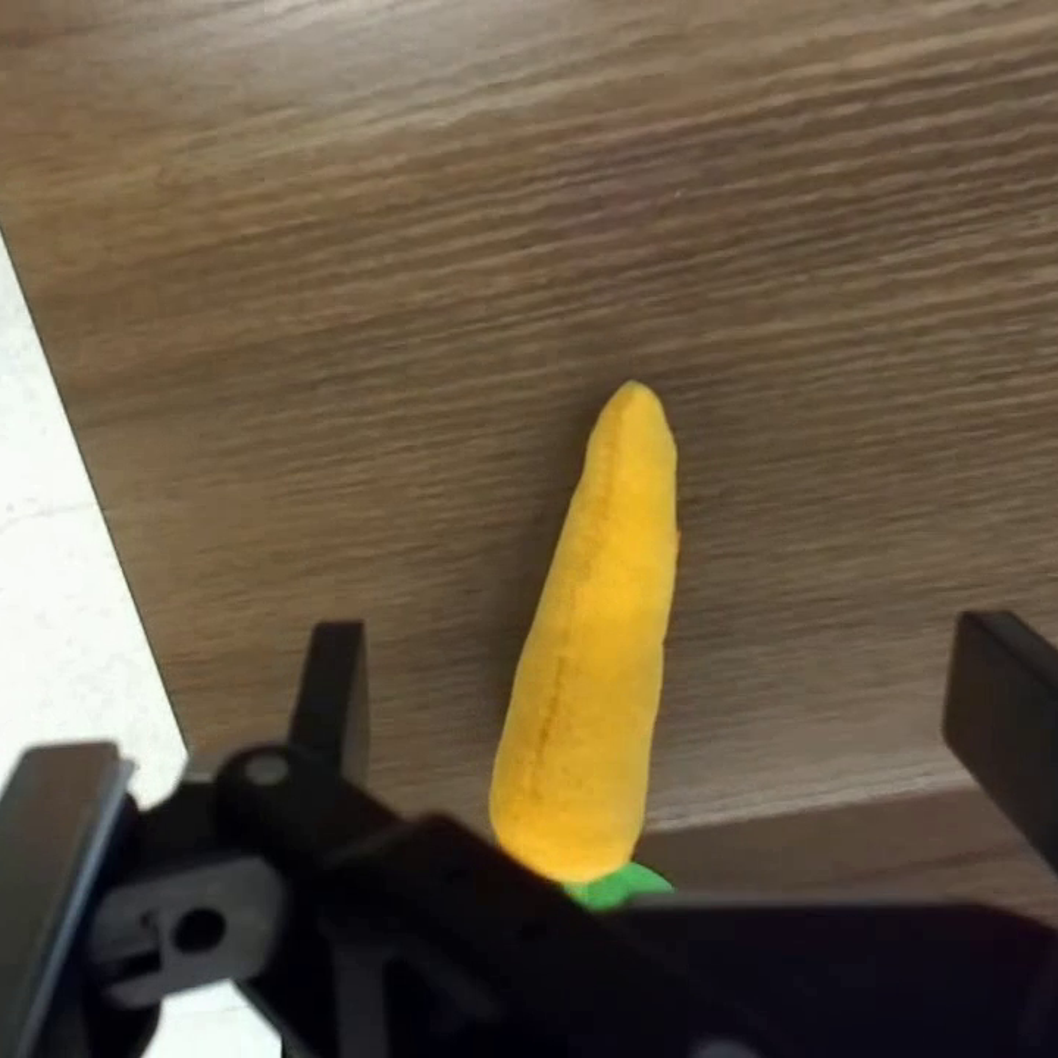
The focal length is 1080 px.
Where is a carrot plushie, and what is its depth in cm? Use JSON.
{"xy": [584, 703], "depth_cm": 20.0}
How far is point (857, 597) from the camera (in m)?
0.252
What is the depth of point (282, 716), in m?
0.279
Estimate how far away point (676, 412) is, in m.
0.240
